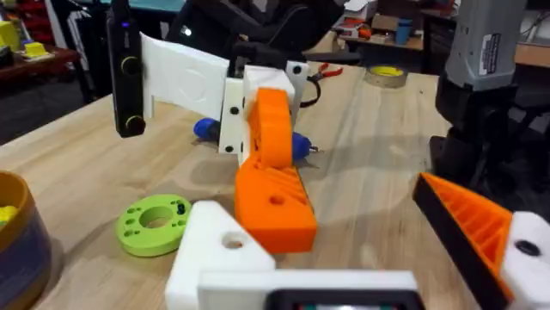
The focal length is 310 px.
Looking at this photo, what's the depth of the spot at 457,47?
38.3cm
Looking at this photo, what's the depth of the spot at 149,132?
58.5cm
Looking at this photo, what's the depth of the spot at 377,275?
10.8cm
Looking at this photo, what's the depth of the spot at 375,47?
202.6cm
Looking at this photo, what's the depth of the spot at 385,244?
36.7cm
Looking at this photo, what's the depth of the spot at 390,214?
40.8cm
